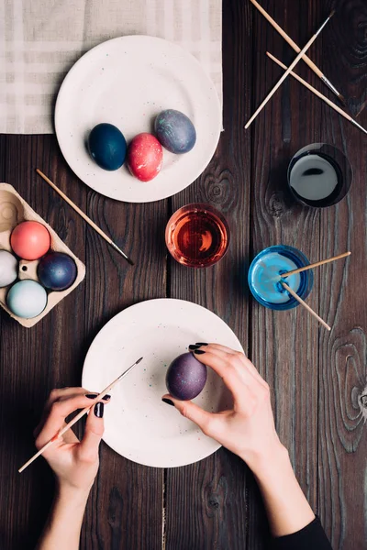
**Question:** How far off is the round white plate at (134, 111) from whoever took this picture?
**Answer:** 1.016 m.

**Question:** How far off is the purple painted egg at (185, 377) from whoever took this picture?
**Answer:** 0.946 m.

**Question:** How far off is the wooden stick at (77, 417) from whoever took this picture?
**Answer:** 0.939 m.

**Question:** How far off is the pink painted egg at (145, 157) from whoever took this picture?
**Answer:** 0.975 m.

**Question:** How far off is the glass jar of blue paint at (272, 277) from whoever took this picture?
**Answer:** 1.018 m.

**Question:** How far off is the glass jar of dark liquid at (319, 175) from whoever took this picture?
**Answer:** 1.020 m.

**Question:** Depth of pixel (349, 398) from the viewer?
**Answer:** 1.041 m.

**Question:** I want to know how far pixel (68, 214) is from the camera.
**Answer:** 1.033 m.

